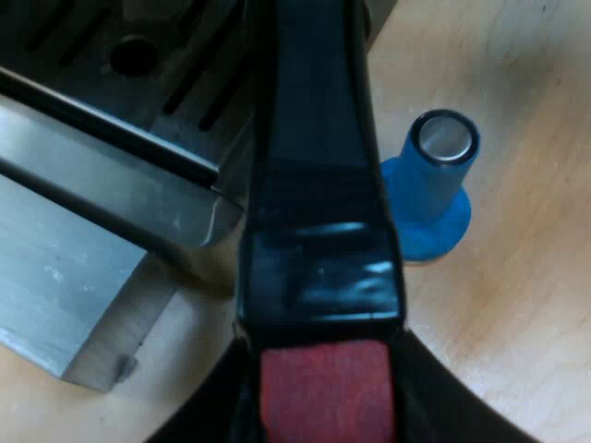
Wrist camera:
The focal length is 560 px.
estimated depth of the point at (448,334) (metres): 0.242
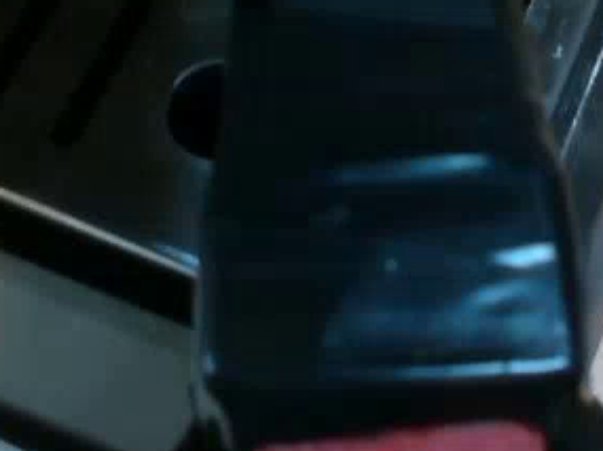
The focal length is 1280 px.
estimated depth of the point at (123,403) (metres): 0.215
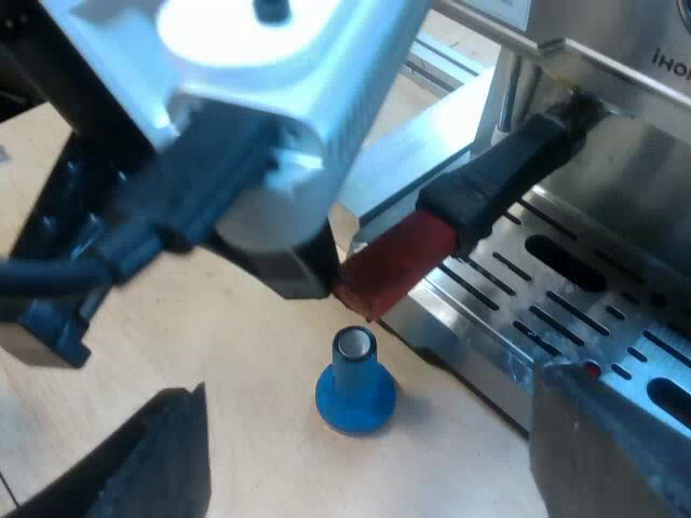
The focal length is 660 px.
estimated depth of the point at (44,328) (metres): 0.144
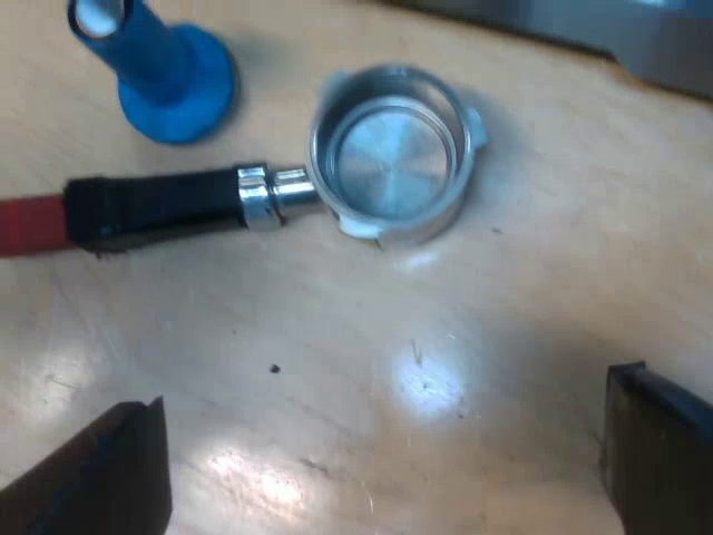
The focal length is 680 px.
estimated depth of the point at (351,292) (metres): 0.273
